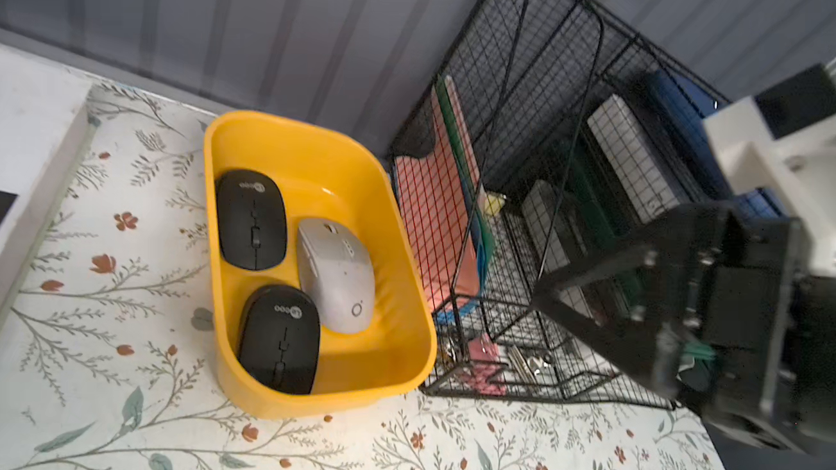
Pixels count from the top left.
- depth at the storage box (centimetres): 37.1
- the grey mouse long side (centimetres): 9.3
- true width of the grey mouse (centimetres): 6.2
